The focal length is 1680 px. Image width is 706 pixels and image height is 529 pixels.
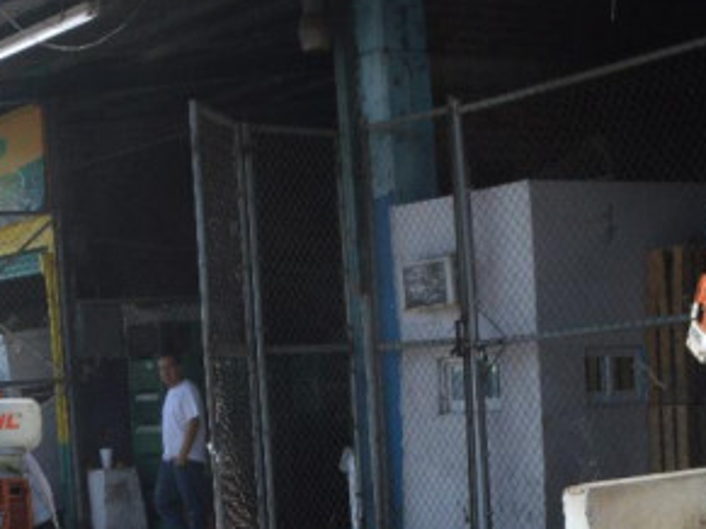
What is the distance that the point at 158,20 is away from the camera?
1318 centimetres

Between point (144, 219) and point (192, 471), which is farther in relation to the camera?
point (144, 219)

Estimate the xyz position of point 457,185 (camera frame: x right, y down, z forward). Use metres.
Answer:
(0.67, -0.51, 11.21)

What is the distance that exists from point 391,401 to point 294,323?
2.34 metres

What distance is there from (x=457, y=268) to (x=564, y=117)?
7.34 feet

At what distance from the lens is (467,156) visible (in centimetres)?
1223

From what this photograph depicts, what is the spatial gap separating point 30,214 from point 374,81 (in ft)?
16.2

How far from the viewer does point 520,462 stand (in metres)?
11.1

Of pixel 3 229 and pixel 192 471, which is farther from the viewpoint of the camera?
pixel 3 229

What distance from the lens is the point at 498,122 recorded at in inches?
494

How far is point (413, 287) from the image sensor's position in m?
11.7

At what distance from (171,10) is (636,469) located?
4.88 metres

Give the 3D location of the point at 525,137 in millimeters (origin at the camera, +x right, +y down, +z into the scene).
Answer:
(1258, -930, 12715)

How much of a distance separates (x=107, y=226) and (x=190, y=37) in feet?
9.74

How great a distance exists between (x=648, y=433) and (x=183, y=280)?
6906 mm

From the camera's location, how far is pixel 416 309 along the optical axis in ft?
38.6

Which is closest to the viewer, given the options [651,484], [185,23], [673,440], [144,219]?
[651,484]

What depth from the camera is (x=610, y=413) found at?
11.3 metres

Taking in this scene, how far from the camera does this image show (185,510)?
13774 millimetres

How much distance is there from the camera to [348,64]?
1239 centimetres

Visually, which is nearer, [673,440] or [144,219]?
[673,440]

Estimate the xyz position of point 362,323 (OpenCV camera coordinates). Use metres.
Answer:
(0.07, 0.43, 12.09)

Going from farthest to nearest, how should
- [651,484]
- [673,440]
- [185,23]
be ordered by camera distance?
1. [185,23]
2. [673,440]
3. [651,484]
